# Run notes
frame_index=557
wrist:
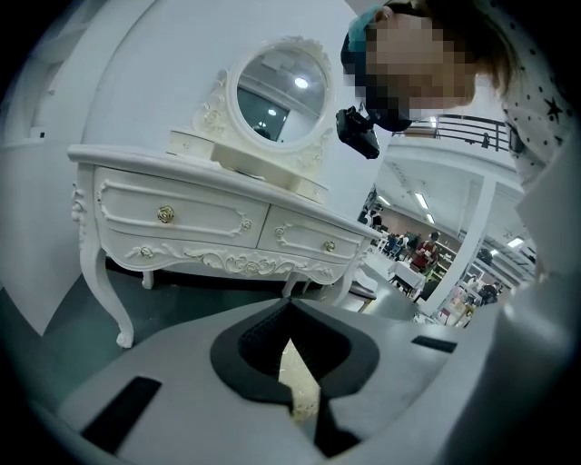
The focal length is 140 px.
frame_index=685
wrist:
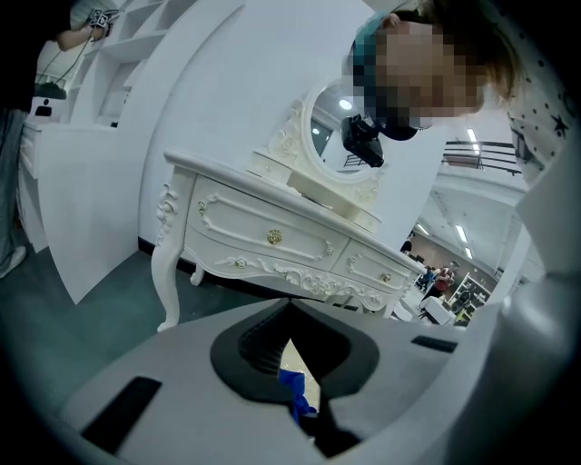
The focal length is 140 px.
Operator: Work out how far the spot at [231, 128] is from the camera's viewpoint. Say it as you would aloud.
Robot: fifty-three centimetres
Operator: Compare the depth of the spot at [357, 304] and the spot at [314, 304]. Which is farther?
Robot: the spot at [357, 304]
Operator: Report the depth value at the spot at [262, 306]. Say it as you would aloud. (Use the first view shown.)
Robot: nine centimetres
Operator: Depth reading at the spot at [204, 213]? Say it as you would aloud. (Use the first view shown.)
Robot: twenty-five centimetres
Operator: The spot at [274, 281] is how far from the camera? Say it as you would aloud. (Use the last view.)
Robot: ninety centimetres
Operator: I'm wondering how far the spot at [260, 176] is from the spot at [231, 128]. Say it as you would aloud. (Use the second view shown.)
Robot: thirty-two centimetres
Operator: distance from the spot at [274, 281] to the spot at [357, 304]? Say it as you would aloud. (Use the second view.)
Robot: eighty-five centimetres
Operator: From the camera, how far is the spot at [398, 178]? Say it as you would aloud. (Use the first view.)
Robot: three hundred twenty-three centimetres
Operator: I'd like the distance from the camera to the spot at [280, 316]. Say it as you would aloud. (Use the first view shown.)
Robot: nine centimetres
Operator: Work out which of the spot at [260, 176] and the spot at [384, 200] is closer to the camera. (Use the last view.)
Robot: the spot at [260, 176]
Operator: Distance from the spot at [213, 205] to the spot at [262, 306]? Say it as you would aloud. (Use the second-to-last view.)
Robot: twenty-three centimetres
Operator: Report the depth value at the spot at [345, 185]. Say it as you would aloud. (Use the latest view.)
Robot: sixty-seven centimetres
